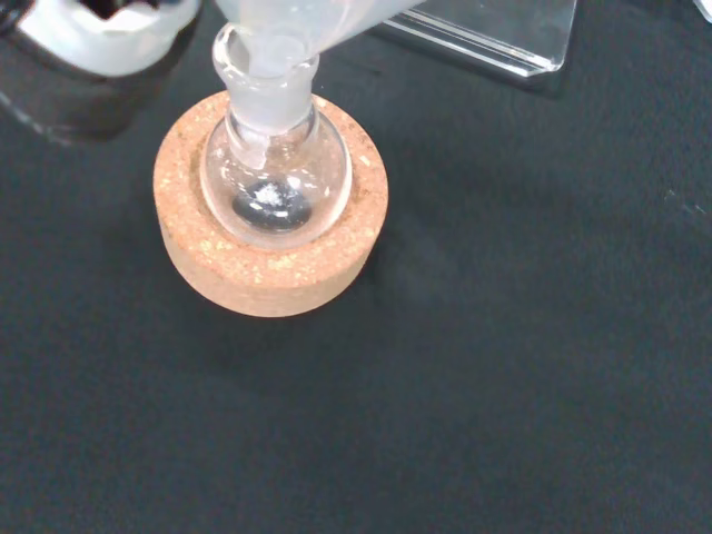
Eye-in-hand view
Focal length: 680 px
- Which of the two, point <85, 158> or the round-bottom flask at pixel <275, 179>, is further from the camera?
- Point <85, 158>
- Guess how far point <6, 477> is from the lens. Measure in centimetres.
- Approximately 20.5 centimetres
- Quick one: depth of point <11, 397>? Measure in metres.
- Approximately 0.213 metres
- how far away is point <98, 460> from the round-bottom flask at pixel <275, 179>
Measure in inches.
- Approximately 4.0 inches
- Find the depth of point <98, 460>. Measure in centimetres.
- Approximately 21.1 centimetres
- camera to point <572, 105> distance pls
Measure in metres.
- Approximately 0.303 metres
